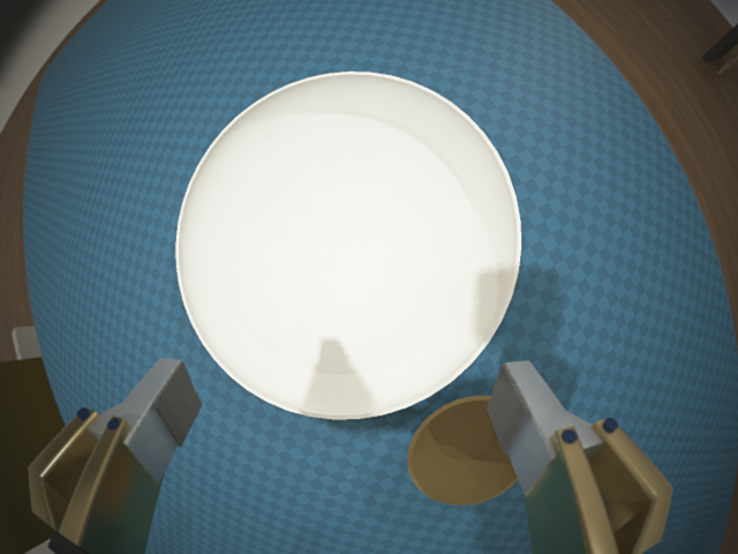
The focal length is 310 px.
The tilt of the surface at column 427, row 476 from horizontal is 60°.
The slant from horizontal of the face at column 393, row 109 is 23°.
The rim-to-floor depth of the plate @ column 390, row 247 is 20 mm.
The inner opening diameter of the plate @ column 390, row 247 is 244 mm.
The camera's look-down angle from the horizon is 83°.
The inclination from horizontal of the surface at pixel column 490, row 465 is 54°.
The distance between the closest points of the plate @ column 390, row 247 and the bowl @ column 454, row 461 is 11 mm.
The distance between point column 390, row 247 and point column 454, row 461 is 160 mm.
